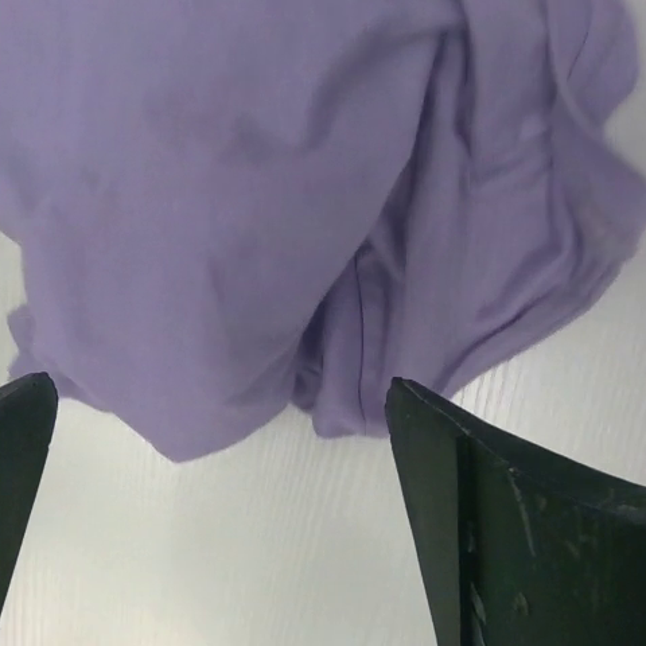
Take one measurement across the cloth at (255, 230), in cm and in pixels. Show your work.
Actual size ≈ 25.3 cm
Opposite edges: (0, 230), (641, 230)
Size in pixels = 641 − 0 = 641 px
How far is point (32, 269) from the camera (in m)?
0.241
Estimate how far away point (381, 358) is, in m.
0.242
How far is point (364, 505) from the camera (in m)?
0.270
